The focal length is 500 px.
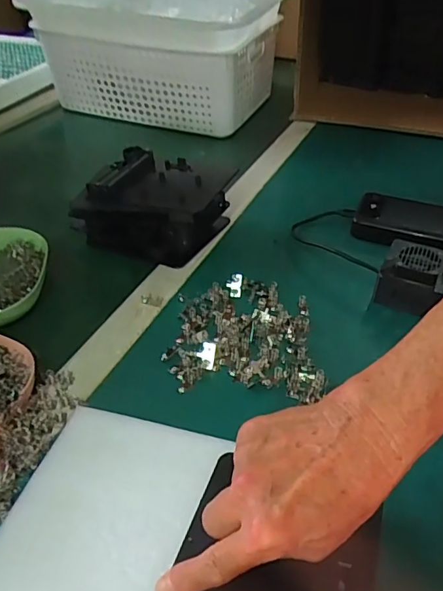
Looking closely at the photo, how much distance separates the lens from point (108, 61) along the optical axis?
0.790 metres

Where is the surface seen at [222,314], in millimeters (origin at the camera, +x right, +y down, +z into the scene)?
(1, 19, 469)

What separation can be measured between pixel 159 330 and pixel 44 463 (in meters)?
0.162

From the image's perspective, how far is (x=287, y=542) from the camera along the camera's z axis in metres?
0.230

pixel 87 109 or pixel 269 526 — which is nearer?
pixel 269 526

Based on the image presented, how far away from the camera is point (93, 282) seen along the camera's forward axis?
55.7cm

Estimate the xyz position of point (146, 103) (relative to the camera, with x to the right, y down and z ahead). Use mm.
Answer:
(-115, -297, 818)

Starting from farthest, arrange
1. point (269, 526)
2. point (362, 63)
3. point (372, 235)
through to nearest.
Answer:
point (362, 63)
point (372, 235)
point (269, 526)

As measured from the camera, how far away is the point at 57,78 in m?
0.861

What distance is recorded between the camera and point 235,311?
1.557ft

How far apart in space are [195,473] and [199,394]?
78mm

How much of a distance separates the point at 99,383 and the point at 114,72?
569 mm

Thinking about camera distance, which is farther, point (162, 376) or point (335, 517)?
point (162, 376)

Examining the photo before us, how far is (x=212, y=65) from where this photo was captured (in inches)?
28.82

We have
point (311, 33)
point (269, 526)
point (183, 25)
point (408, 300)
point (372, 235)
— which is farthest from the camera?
point (311, 33)

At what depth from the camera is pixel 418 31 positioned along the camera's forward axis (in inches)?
32.49

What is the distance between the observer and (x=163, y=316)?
47.8 centimetres

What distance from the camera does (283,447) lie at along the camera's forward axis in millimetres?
257

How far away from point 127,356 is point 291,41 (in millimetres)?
804

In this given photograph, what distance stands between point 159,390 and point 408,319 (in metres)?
0.245

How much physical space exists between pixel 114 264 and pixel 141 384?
0.652 feet

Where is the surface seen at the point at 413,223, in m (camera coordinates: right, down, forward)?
(0.214, -0.079, 0.551)

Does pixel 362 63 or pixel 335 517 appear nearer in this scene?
pixel 335 517
